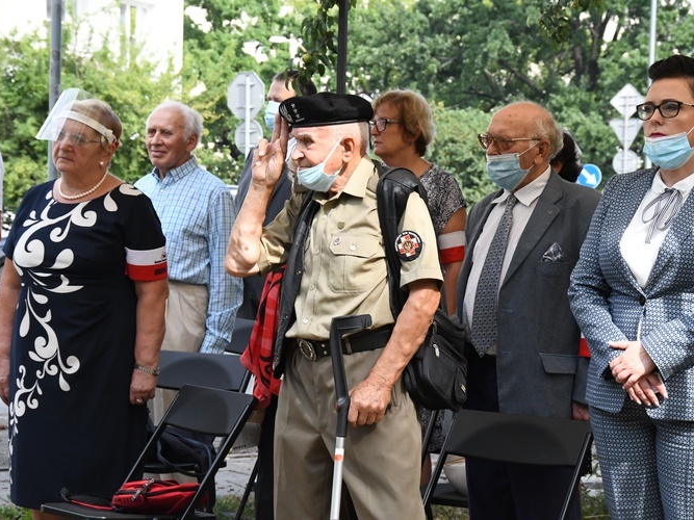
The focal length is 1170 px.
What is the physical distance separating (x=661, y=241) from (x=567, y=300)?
852mm

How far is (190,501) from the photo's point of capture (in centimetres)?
448

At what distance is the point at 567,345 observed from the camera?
4633mm

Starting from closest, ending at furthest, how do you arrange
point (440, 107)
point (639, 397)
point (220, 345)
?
1. point (639, 397)
2. point (220, 345)
3. point (440, 107)

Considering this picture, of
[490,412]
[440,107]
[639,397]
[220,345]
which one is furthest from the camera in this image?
[440,107]

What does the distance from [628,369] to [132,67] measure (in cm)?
2141

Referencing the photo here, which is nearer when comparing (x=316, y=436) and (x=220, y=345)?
(x=316, y=436)

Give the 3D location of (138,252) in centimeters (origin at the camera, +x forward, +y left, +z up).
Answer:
(484, 86, 3)

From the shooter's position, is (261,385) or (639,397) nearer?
(639,397)

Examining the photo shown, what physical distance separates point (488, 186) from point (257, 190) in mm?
29620

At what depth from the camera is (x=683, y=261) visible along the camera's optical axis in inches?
148

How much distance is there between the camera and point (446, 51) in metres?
36.6

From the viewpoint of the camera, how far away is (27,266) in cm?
480

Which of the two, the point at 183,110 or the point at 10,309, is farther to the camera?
the point at 183,110

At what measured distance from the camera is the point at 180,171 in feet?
20.4

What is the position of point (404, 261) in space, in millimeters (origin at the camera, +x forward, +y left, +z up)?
(3765, -184, -5)

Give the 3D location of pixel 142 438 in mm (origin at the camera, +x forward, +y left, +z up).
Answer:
(5035, 878, -765)

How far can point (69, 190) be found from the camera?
4.90m

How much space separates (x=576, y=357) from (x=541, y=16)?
2297 mm

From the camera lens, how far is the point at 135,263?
15.9 ft

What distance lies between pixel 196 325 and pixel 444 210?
1580 millimetres

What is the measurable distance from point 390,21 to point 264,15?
7.27m

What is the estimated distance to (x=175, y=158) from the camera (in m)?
6.21
